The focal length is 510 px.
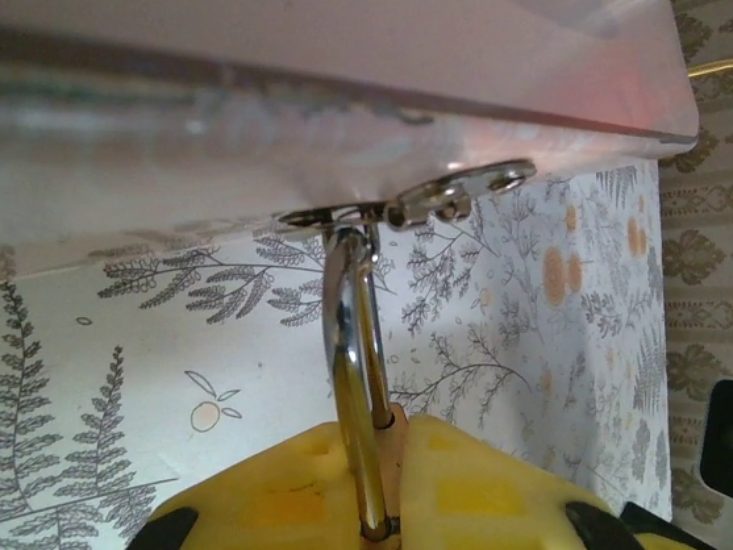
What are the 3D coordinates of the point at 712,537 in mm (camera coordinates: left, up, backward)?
(-401, -304, -592)

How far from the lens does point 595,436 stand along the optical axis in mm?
383

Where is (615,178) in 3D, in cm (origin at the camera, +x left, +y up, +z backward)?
(-22.5, 8.7, -45.6)

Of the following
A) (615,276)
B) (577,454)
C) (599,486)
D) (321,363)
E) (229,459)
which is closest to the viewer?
(229,459)

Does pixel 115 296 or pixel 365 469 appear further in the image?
pixel 115 296

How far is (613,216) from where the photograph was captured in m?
0.447

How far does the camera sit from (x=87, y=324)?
0.116m

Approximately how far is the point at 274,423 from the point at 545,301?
0.217 m

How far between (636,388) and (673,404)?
0.200 metres

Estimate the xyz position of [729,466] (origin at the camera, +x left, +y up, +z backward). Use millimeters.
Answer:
(-130, -68, -182)

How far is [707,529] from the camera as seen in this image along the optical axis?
59.6cm

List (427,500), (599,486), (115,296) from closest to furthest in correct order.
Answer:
(427,500) → (115,296) → (599,486)

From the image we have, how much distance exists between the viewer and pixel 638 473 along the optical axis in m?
0.474

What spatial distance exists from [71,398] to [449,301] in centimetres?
15.8

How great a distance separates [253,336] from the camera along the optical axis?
150mm

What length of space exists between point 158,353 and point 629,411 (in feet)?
1.481

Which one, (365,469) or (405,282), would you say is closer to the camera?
(365,469)

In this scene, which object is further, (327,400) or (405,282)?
(405,282)

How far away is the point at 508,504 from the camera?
0.069m

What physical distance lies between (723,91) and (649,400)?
394 millimetres

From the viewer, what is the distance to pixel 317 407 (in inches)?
6.65

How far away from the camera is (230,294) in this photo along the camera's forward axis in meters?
0.145
